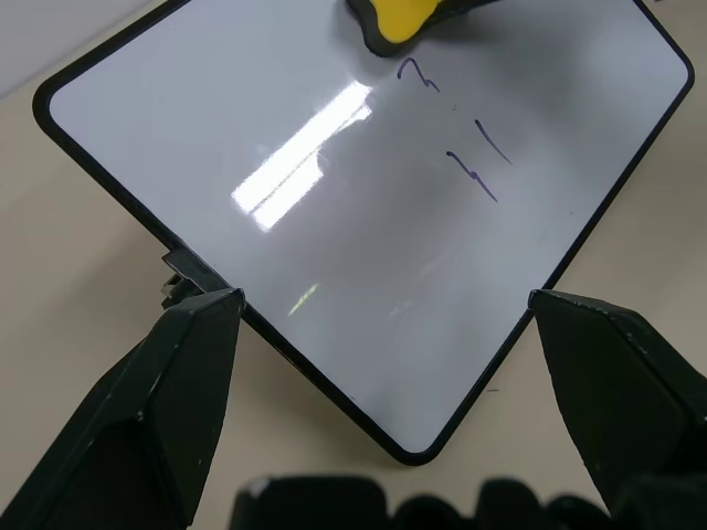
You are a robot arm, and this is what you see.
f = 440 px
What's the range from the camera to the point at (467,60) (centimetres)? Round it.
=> About 17 centimetres from the camera.
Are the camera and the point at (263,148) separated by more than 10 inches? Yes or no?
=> No
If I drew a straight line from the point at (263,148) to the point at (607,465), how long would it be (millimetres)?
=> It comes to 123 millimetres.
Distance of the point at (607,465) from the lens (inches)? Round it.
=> Approximately 3 inches.
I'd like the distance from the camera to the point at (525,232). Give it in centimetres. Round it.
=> Roughly 17 centimetres from the viewpoint.
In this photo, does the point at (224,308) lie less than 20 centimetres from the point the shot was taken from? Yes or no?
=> Yes
